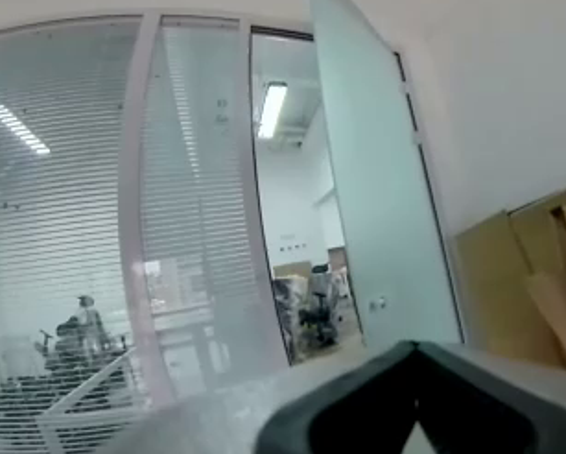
Question: Report the depth value at the door near (365, 200). Give it in cm.
Answer: 75.5cm

Question: I want the one farther from the camera, pixel (415, 104) or pixel (507, 154).
Answer: pixel (415, 104)

Question: depth from camera for pixel (478, 307)
Give it in cm.
Answer: 94.1cm

Question: Checking: how far is pixel (314, 253) from my camera right now (cm)?
Answer: 111.3cm

Question: What distance is pixel (211, 202) from the camera at (cm)?
Answer: 105.4cm

Question: Determine whether pixel (247, 209) is located at a distance greater than 74cm from the camera. True or false?
Answer: true

Question: At what distance from the camera does pixel (200, 357) appear (cm)?
Answer: 96.0cm

